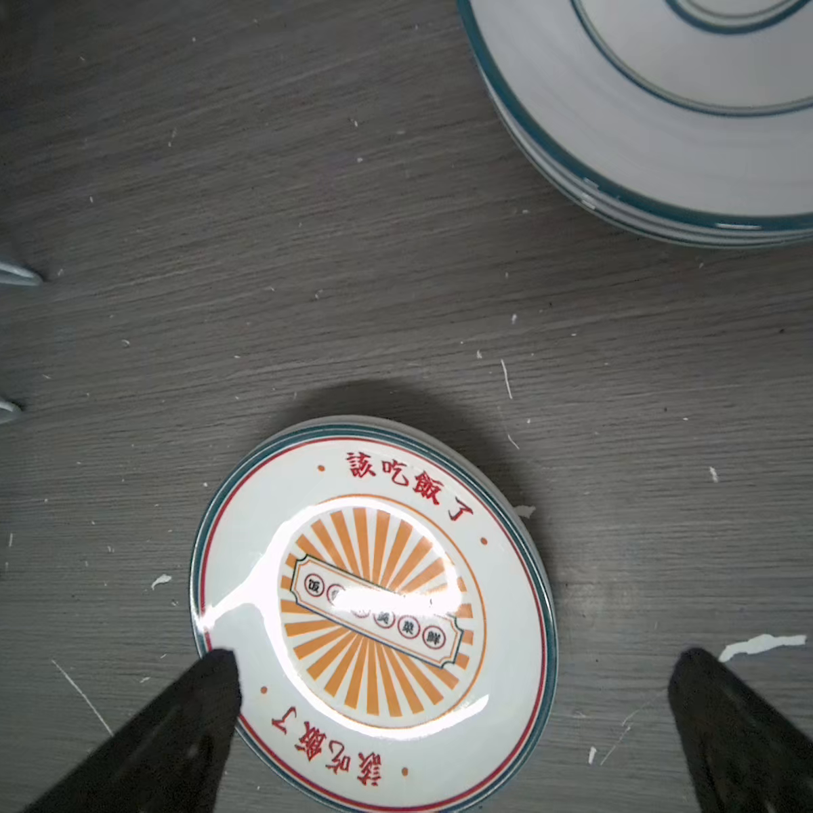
<question>Where's the flat orange-sunburst plate at (374,604) relative to the claw, left or right? Tell me briefly.</question>
<answer>From what I can see, left.</answer>
<question>How far does the hand have to reach forward to get level with the flat orange-sunburst plate at (374,604)? Tell me briefly.</question>
<answer>Approx. 8.7 centimetres.</answer>
